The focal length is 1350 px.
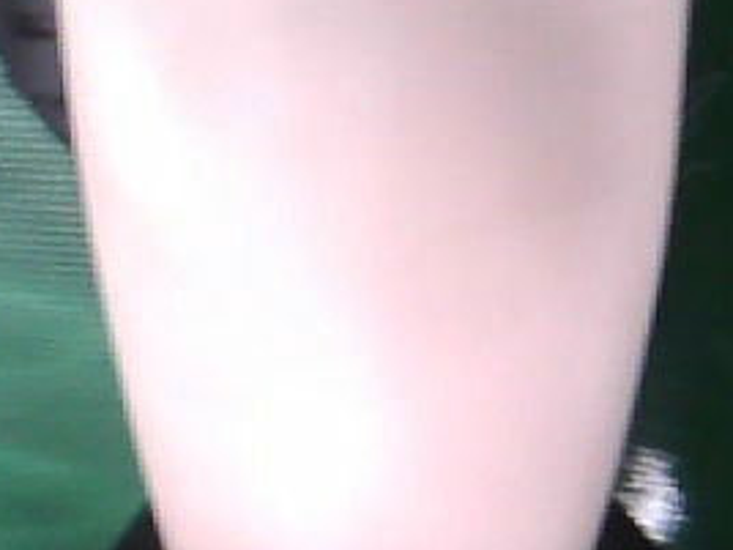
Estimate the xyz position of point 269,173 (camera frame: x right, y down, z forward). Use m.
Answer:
(-0.006, -0.006, 0.086)

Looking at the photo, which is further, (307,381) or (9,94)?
(9,94)

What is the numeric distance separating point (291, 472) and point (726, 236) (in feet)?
0.236

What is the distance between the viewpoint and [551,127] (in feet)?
0.287

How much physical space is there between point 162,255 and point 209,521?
0.021 metres

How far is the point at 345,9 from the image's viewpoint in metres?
0.082

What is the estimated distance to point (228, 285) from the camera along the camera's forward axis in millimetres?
89

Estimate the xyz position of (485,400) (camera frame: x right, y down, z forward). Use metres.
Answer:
(0.008, 0.008, 0.090)

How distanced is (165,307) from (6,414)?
0.251 feet

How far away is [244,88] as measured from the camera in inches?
3.32

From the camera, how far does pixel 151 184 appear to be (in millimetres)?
89

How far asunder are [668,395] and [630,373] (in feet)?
0.181

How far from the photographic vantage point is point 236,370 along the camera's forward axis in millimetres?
91

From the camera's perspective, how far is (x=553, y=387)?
0.303 feet

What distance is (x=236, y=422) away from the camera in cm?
9.2

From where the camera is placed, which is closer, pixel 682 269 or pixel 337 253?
pixel 337 253

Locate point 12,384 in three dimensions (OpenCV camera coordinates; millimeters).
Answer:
(-42, 13, 161)

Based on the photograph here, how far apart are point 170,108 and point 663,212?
0.037 meters

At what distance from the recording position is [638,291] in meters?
0.097

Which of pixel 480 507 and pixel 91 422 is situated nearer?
pixel 480 507
